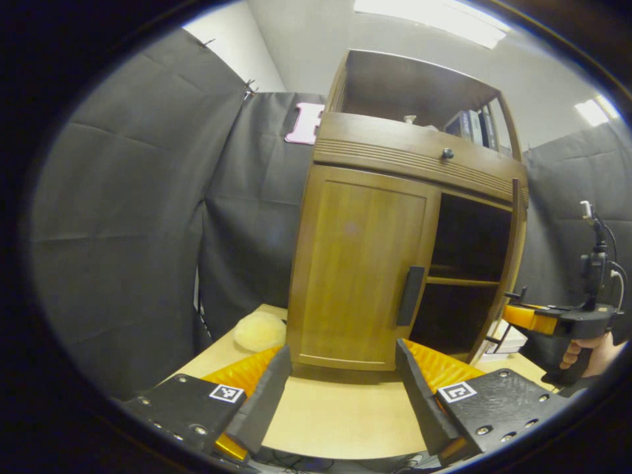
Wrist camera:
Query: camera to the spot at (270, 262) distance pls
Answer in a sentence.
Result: By my estimate, the spot at (270, 262) is 102.2 centimetres from the camera.
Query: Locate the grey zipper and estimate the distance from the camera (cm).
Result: I can't see the grey zipper here.
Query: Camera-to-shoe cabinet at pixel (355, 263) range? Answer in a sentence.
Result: Measured from the camera, the shoe cabinet at pixel (355, 263) is 42.5 centimetres away.
